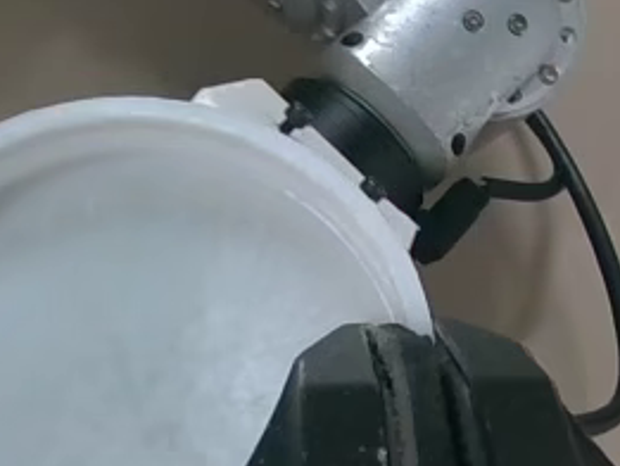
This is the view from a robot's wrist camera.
[request] In this picture, how far from the camera is the spot at pixel (181, 305)? I need it in cm. Number only.
[reply] 10.8
[request] does the spot at pixel (77, 296) exceed 20 cm in distance from the camera
[reply] no
[request] Is the gap between the camera and the spot at pixel (457, 10) smaller than 40 cm?
[reply] yes
[request] From where this photo was taken, how far away is the spot at pixel (34, 72)? I need it in cm. Number only.
[reply] 26.8
[request] How far is the spot at pixel (566, 3) from where the picture was taken? I need it in cm. Number only.
[reply] 23.6
[request] Estimate how far the spot at pixel (77, 296) lies from the spot at pixel (210, 148) in the physical scene. I need it in cm. Number only.
[reply] 2.3
